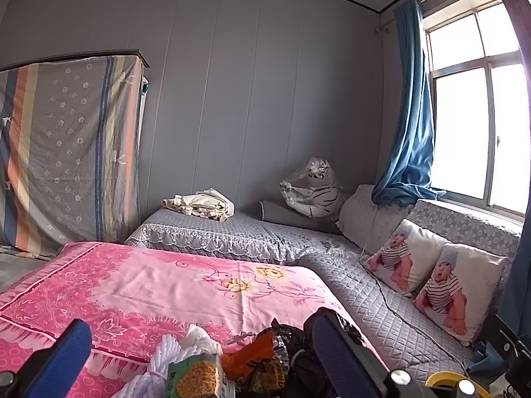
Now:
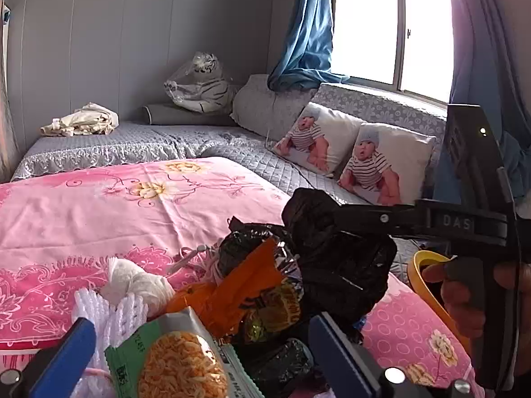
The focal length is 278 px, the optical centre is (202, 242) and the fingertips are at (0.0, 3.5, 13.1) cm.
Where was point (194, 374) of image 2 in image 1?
[205, 379]
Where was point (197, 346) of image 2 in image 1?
[212, 369]
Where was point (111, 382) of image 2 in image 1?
[165, 381]
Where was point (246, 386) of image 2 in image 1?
out of view
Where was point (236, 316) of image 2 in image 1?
[244, 370]
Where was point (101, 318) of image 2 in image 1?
[174, 353]
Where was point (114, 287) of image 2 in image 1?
[187, 341]
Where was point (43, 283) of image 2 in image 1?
[142, 326]
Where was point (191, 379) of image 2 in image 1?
[202, 381]
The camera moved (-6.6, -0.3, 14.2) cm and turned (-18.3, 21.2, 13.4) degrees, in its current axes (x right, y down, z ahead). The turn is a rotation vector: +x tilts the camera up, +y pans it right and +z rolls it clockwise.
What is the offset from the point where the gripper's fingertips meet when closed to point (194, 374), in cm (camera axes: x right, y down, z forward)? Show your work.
Same point in image 1: (205, 379)
Lens distortion: too large to triangulate
Depth by eye ≈ 11.6 cm
Right of the camera ≈ -0.3 cm
Down from the camera ≈ 6.0 cm
From the fingertips = (right, down, depth) - fingertips = (-0.3, 6.0, 11.6) - (0.0, 3.5, 13.1) = (-0.3, 2.5, -1.5) cm
Would closing now pinch that exact spot? no
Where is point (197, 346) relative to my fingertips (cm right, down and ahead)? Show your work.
Same point in image 1: (212, 369)
Lens distortion: too large to triangulate
Depth by eye ≈ 12.7 cm
Right of the camera ≈ -0.3 cm
Down from the camera ≈ 5.0 cm
From the fingertips = (right, down, depth) - fingertips = (-0.3, 5.0, 12.7) - (0.0, 3.5, 13.1) = (-0.3, 1.5, -0.4) cm
Would closing now pinch that exact spot? maybe
